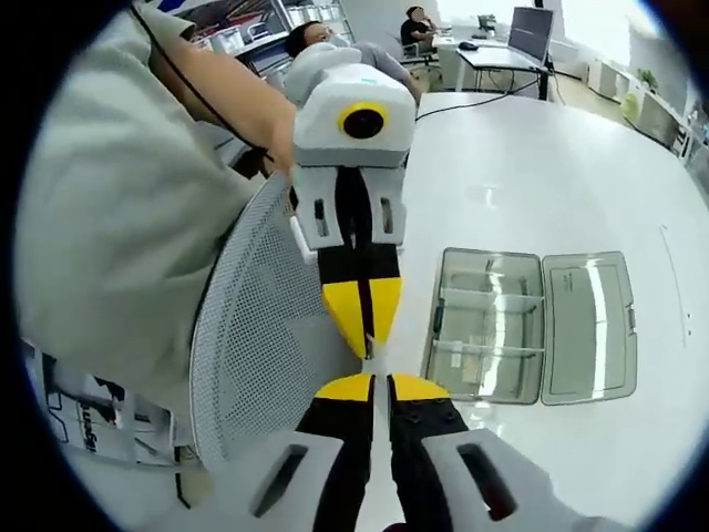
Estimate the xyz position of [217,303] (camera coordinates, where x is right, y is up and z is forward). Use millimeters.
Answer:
(-150, -33, 189)

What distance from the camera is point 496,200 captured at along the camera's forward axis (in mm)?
324

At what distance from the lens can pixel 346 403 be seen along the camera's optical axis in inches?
3.00

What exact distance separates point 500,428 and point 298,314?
270 mm

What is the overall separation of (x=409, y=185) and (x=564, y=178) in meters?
0.309

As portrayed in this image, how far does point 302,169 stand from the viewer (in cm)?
14.2

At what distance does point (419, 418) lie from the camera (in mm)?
67

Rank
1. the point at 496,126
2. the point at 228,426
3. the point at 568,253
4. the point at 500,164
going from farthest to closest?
the point at 496,126 > the point at 500,164 > the point at 568,253 > the point at 228,426

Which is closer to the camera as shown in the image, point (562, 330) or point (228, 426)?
point (228, 426)

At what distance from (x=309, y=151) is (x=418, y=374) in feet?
0.795

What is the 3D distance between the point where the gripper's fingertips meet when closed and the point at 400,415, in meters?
0.058

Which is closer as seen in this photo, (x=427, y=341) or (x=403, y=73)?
(x=427, y=341)

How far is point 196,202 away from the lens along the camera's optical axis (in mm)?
169

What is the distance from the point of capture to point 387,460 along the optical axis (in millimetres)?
200

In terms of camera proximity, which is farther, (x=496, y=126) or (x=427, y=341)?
(x=496, y=126)

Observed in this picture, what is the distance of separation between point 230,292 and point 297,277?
0.084 meters

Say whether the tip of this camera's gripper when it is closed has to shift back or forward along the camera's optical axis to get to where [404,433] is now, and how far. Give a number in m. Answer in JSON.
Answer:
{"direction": "back", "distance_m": 0.068}

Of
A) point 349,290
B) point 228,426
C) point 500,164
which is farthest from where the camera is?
point 500,164

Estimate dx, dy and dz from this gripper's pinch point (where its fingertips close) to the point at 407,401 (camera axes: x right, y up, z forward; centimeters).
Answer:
(0.2, 0.5, -5.0)

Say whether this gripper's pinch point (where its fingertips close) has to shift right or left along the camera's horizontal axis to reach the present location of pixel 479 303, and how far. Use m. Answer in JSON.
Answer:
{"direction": "right", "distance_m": 0.107}

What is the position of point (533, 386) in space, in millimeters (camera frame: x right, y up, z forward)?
(158, -115, 168)

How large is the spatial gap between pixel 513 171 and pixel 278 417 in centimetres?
51.8

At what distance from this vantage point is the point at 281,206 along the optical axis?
0.845ft

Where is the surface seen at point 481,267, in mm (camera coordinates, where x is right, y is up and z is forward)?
(135, 2, 268)

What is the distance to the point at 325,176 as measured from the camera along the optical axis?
0.145 m

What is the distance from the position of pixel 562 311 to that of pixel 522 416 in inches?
4.87

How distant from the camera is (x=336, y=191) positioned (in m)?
0.148
